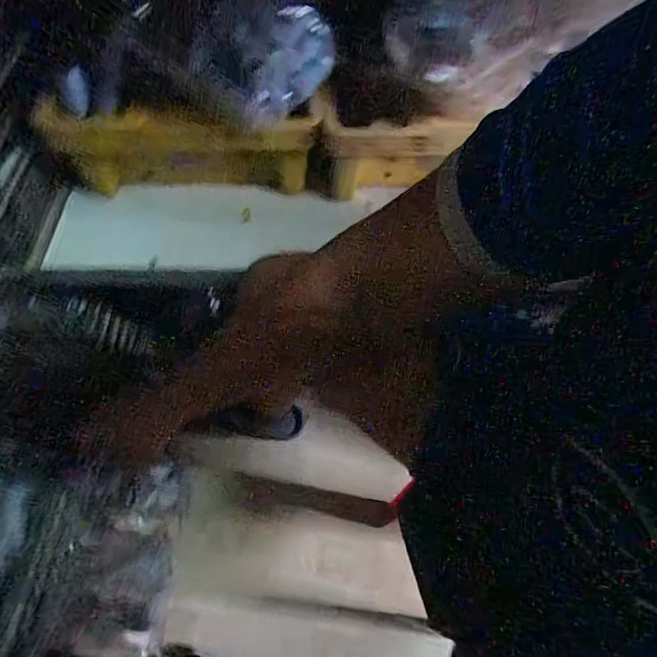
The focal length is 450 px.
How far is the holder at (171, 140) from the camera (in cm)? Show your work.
Edges: (30, 120), (312, 144)
Physical span: about 37.6 cm
Span in the image = sqrt((312 - 30)^2 + (144 - 120)^2) = 283 px
Distance from the camera = focal length * physical span / span in the image = 450 * 37.6 / 283 = 59.8 cm
